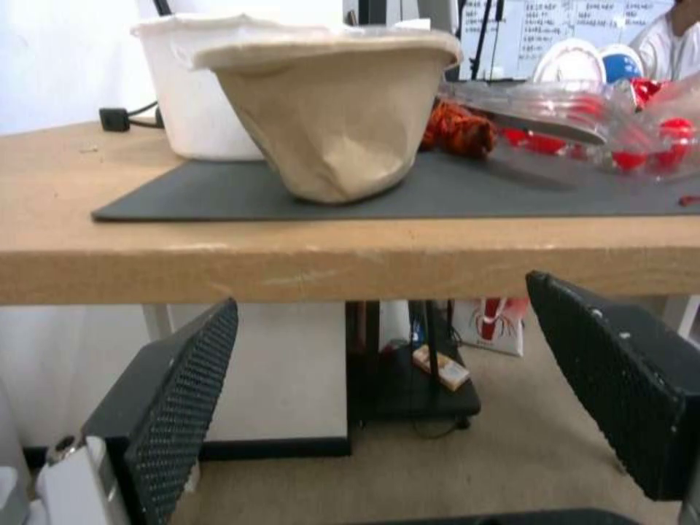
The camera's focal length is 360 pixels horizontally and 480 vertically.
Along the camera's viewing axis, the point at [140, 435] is 0.072 metres out.
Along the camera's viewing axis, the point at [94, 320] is 0.883 metres out.
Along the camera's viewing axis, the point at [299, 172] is 0.196 metres out.
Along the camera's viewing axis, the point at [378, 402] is 1.087 metres out.
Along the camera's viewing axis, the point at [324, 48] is 0.144 metres out.
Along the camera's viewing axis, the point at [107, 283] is 0.163 metres out.
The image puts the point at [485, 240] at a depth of 0.168 metres.
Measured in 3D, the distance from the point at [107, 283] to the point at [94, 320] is 0.902 metres.
